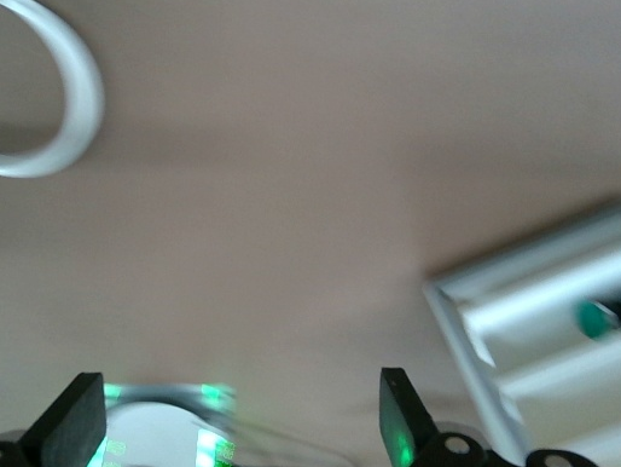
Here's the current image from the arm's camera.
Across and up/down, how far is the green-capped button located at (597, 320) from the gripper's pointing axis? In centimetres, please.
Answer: right: 32.3 and down: 7.5
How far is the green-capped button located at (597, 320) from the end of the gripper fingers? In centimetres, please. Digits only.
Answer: 43.5
